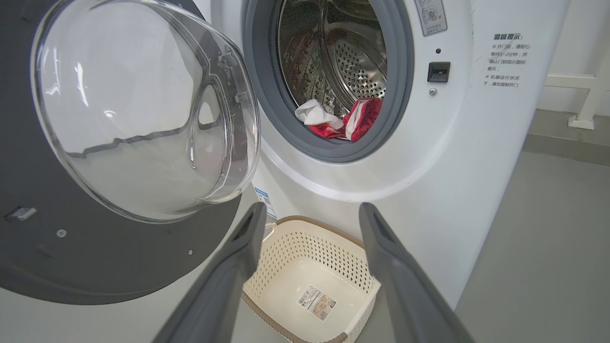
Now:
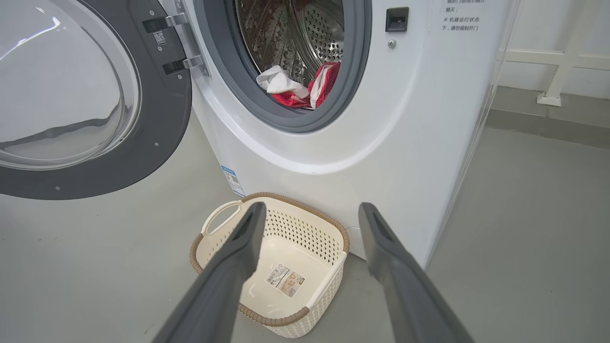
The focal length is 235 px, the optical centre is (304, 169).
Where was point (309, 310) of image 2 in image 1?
[347, 336]
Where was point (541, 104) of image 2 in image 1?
[573, 127]
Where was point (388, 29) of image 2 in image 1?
[429, 80]
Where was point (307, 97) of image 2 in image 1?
[341, 128]
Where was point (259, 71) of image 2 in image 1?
[296, 104]
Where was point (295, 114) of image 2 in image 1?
[331, 145]
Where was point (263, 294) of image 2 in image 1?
[295, 315]
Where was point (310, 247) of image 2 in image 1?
[342, 270]
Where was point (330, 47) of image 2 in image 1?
[360, 77]
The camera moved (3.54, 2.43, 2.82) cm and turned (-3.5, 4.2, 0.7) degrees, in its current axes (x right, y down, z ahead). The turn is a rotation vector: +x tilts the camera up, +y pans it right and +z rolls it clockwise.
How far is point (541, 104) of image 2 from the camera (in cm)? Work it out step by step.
Same point in image 1: (573, 127)
Lens distortion: too large to triangulate
Estimated depth: about 74.9 cm
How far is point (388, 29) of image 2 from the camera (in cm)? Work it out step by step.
Same point in image 1: (429, 80)
Lens distortion: small
With the camera's turn undone = (429, 80) rotated by (3.5, -4.2, -0.7) degrees = (409, 65)
Shift in y = 65 - 29 = 36 px
Pixels from centre = 65 - 169 = -104 px
Depth = (focal length * move down - pixels from centre * move ahead) / shift = (235 * 2.43 - (-104) * 2.82) / 36 = (571.05 - (-293.28)) / 36 = 864.33 / 36 = 24.0 cm
